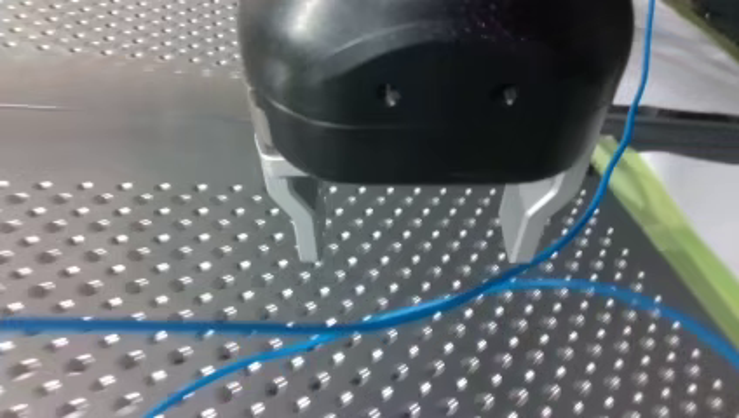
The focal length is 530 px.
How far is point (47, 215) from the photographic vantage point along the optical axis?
0.896 feet

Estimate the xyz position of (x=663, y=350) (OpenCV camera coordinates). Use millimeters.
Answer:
(171, 75, 317)

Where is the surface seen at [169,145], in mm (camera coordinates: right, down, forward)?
(-128, -50, 332)

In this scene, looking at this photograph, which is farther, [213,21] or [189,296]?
[213,21]

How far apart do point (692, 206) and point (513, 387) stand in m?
0.266

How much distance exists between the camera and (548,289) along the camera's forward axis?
0.326 metres

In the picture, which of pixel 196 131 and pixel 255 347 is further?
pixel 196 131

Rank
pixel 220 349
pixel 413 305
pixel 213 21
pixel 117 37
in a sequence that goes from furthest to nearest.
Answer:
pixel 213 21, pixel 117 37, pixel 413 305, pixel 220 349

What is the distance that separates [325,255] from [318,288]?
0.95 inches

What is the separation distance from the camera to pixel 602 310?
327 millimetres

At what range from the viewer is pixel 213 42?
1.400 ft

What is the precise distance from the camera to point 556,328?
307 millimetres

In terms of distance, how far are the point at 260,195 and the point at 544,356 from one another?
0.188 m

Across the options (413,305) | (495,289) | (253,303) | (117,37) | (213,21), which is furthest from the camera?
(213,21)

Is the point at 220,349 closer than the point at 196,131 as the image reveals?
Yes

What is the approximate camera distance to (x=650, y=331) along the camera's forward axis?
0.325m

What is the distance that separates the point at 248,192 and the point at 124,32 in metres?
0.192

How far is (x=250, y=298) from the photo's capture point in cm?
27.1

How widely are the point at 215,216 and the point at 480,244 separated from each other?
0.166 m

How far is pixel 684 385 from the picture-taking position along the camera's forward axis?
0.991 feet

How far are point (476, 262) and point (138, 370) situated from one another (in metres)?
0.196

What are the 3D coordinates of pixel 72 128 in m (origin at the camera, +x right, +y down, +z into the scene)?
(-0.183, -0.059, 0.321)

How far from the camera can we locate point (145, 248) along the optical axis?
0.899 ft
